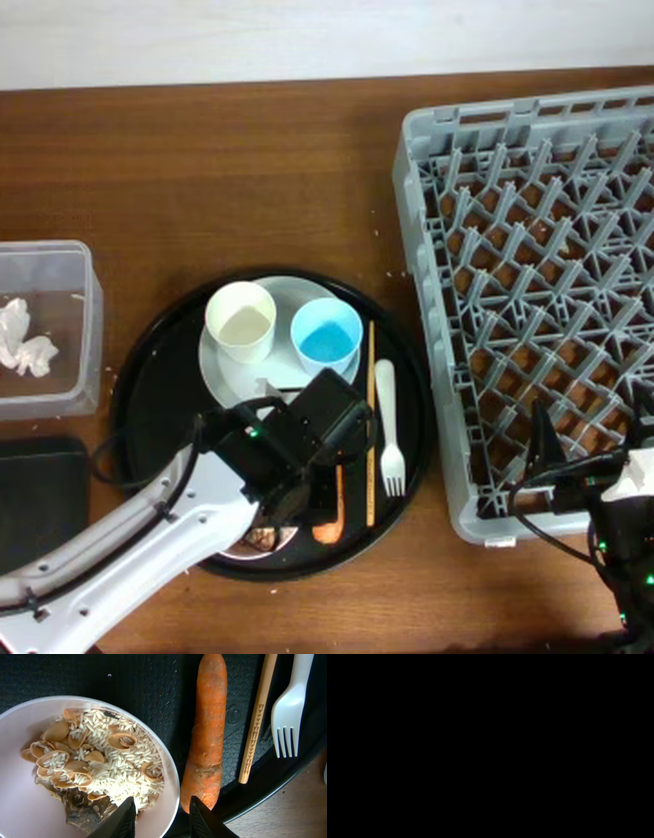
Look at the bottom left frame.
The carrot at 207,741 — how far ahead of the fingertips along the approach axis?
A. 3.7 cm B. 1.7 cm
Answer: A
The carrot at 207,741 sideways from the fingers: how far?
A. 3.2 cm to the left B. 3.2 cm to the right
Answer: B
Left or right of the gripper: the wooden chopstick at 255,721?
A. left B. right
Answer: B
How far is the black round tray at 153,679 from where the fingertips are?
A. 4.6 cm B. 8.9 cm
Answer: B
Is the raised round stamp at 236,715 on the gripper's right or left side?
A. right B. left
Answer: A
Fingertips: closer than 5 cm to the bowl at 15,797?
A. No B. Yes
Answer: A
